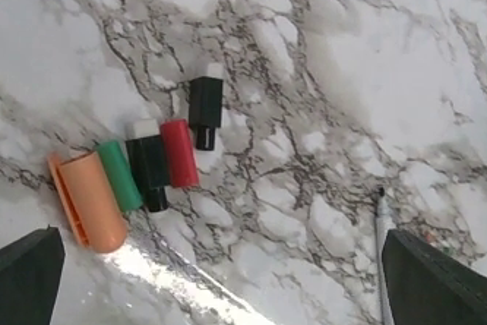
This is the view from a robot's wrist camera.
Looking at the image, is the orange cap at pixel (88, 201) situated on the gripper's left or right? left
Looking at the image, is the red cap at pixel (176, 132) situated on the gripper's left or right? left
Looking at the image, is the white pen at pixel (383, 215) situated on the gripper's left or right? right
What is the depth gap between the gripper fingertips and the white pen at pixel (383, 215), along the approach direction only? 11 centimeters
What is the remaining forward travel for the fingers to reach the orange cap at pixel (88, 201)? 5 centimeters
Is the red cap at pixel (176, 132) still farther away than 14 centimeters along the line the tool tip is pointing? no
